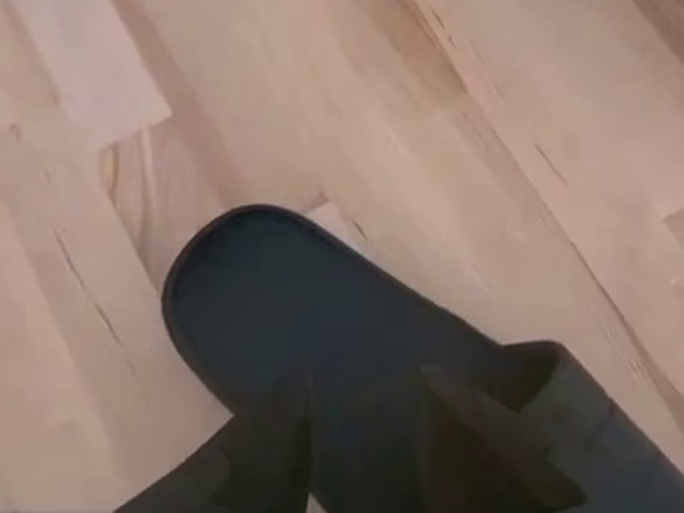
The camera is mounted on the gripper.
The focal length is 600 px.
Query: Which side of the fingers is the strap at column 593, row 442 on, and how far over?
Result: Right: 82 mm
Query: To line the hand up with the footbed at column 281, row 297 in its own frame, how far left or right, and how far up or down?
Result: Left: 25 mm; down: 37 mm
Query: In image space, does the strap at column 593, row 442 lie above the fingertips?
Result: No
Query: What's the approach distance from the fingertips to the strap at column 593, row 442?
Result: 73 mm
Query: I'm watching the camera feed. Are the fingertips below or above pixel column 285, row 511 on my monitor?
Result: Above
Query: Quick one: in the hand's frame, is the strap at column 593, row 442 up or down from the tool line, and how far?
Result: Down: 65 mm
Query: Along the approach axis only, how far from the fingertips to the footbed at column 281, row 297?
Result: 135 mm
